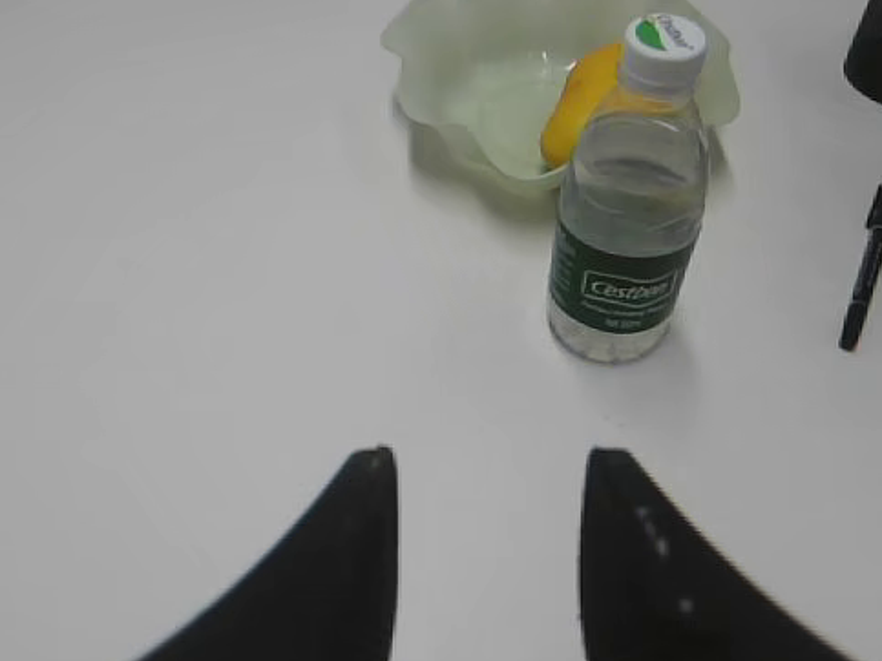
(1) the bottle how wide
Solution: roughly 0.058 m
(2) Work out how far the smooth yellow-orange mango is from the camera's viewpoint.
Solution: roughly 0.525 m
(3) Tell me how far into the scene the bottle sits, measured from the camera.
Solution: roughly 0.362 m
